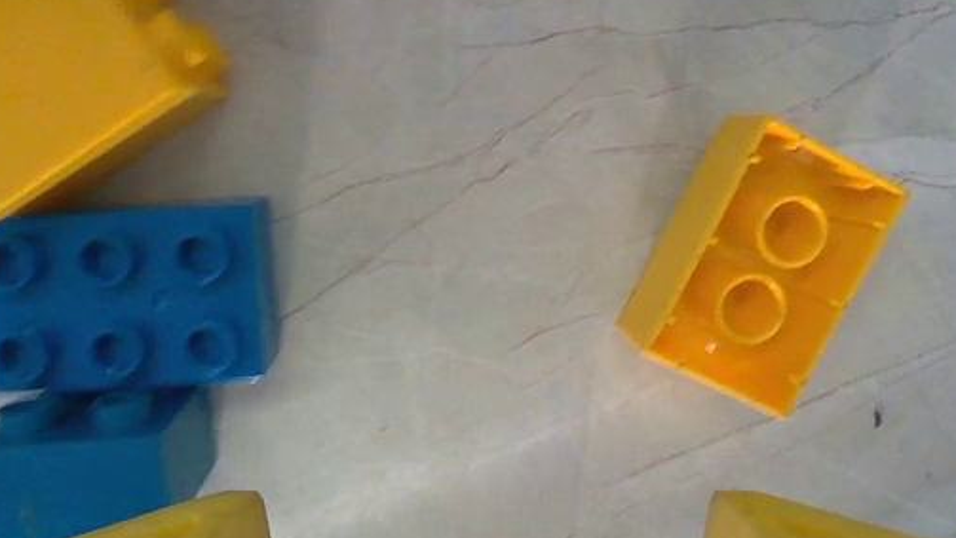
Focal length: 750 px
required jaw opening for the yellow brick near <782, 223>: 1.4 inches
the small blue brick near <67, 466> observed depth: 4.8 inches
